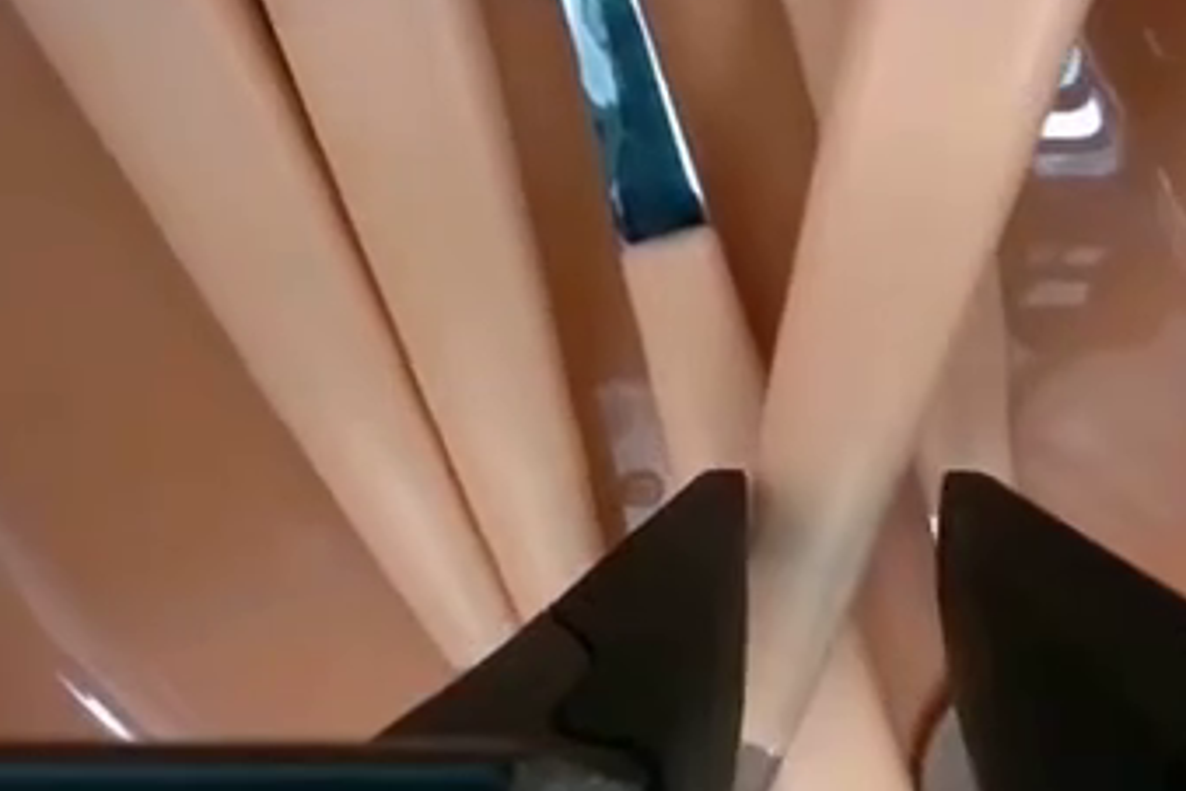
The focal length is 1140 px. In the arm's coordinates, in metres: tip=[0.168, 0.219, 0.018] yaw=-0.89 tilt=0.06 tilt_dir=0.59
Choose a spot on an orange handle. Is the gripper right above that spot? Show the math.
Orange handle: at (827, 516)
Spot straight below the gripper: (847, 510)
Gap right in the picture ≈ -0.001 m
Gap up in the picture ≈ 0.000 m
Picture right, in the arm's axes = (cos(yaw), sin(yaw)) = (cos(-0.89), sin(-0.89)) = (0.629, -0.777)
Picture up, in the arm's axes = (-sin(yaw), cos(yaw)) = (0.777, 0.629)
Move = gap right × picture right + gap up × picture up = -0.001 × (0.629, -0.777) + 0.000 × (0.777, 0.629) = (-0.001, 0.001) m
Target = tip + move = (0.168, 0.219) + (-0.001, 0.001) = (0.167, 0.220) m
Distance to move = √((-0.001)² + 0.001²) = 0.001 m
Lined up (within 0.02 m)? 0.001 < 0.02, so yes
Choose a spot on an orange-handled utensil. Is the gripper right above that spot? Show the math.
Orange-handled utensil: at (953, 148)
Spot straight below the gripper: (847, 510)
Gap right in the picture ≈ 0.008 m
Gap up in the picture ≈ 0.036 m
Picture right, in the arm's axes = (cos(yaw), sin(yaw)) = (cos(-0.89), sin(-0.89)) = (0.629, -0.777)
Picture up, in the arm's axes = (-sin(yaw), cos(yaw)) = (0.777, 0.629)
Move = gap right × picture right + gap up × picture up = 0.008 × (0.629, -0.777) + 0.036 × (0.777, 0.629) = (0.033, 0.016) m
Target = tip + move = (0.168, 0.219) + (0.033, 0.016) = (0.201, 0.235) m
Distance to move = √(0.033² + 0.016²) = 0.037 m
Lined up (within 0.02 m)? 0.037 ≥ 0.02, so no
